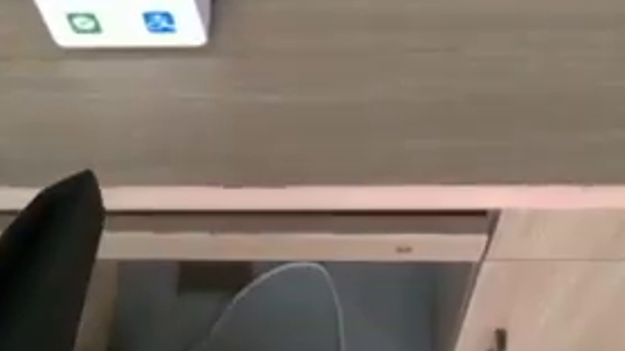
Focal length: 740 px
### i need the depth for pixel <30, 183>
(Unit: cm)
Close to 42.6 cm.

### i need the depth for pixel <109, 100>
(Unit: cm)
Close to 44.8 cm.

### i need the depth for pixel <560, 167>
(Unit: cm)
Close to 40.3 cm.

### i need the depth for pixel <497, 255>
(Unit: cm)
Close to 52.6 cm.

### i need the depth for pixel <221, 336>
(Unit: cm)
Close to 110.7 cm.

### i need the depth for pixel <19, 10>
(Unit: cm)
Close to 48.8 cm.

